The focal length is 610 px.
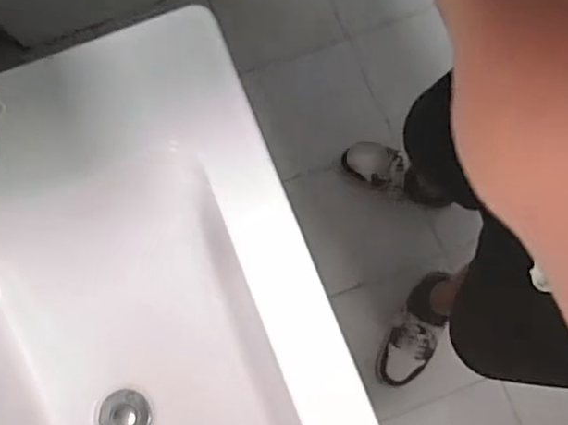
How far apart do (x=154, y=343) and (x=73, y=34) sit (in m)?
0.940

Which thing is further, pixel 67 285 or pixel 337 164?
pixel 337 164

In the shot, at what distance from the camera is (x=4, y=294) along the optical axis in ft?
2.279

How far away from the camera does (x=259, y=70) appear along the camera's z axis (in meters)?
1.413

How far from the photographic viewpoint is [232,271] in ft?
2.521

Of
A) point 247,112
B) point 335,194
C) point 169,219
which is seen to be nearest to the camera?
point 247,112

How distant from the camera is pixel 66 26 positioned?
4.620ft

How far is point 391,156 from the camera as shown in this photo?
1.411m

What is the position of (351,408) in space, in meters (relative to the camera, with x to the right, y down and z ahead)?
(0.068, 0.198, 0.605)

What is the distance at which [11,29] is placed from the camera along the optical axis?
1368 millimetres

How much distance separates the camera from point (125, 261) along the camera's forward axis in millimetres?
755

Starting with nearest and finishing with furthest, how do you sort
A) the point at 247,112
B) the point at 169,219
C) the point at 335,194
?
the point at 247,112 < the point at 169,219 < the point at 335,194

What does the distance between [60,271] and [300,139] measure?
78.4 cm

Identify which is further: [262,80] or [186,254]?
[262,80]

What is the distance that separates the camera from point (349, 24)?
1.548m

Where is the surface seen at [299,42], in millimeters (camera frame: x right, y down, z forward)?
(37, -411, 1488)

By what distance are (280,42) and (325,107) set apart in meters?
0.200

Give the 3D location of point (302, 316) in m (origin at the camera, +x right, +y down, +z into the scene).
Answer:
(0.019, 0.111, 0.643)

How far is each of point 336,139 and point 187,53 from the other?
76.8 cm

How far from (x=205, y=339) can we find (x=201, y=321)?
0.024m

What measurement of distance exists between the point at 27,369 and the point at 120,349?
0.359ft

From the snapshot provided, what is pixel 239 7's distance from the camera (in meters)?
1.462

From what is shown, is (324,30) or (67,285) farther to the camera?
(324,30)
